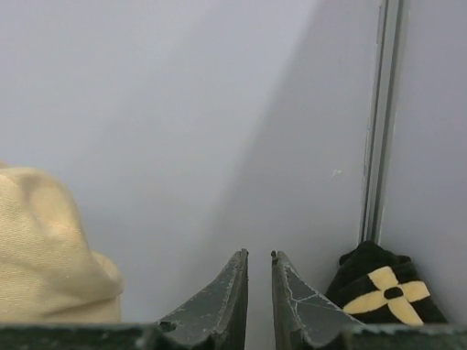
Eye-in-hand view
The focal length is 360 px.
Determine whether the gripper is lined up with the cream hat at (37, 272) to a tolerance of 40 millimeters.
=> no
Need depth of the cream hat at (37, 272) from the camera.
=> It's roughly 162 millimeters from the lens.
